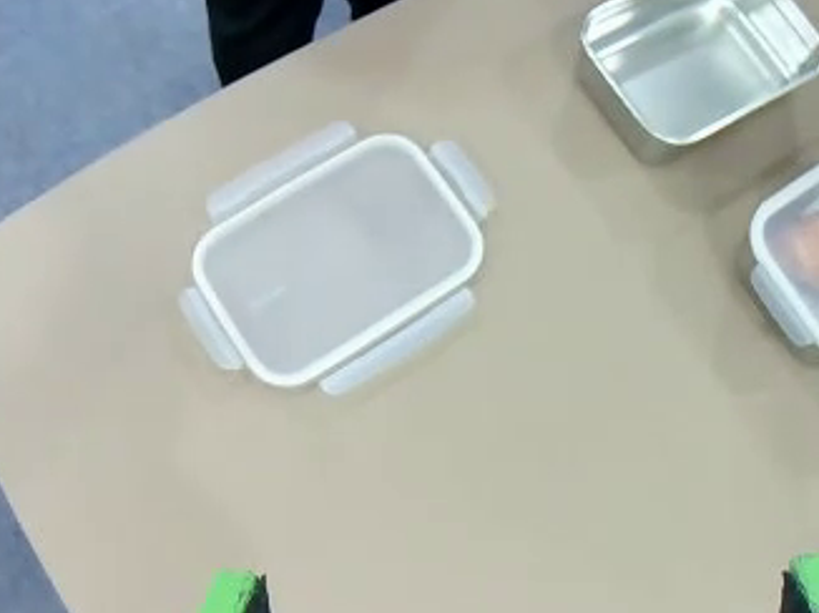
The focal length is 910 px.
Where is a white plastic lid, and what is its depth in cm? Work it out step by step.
Location: (335, 254)
Edges: (226, 328), (449, 188)
Apparent size = sqrt((449 - 226)**2 + (328 - 188)**2) = 263 px
Actual size ~ 18.6 cm
Distance = focal length * actual size / apparent size = 910 * 18.6 / 263 = 64.4 cm
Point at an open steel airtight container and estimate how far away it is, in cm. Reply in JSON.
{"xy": [704, 48], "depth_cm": 72.4}
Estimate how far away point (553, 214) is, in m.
0.662
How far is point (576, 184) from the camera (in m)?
0.671
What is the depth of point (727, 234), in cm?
68.1
